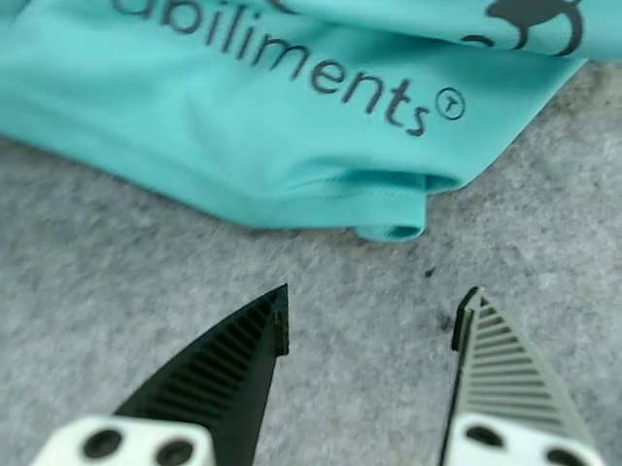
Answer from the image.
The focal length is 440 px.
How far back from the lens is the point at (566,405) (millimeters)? 82 millimeters, roughly.
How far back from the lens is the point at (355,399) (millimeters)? 180 millimeters, roughly.
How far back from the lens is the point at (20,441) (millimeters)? 171 millimeters, roughly.
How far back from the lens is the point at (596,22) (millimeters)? 124 millimeters, roughly.
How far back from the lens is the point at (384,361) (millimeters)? 178 millimeters, roughly.
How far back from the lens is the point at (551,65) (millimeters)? 142 millimeters, roughly.
